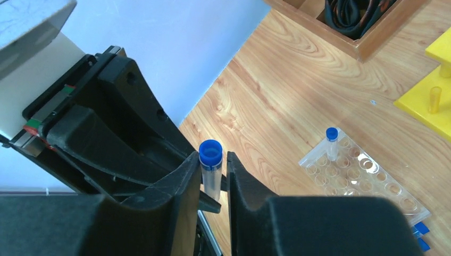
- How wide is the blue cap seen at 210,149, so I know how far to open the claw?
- About 0.012 m
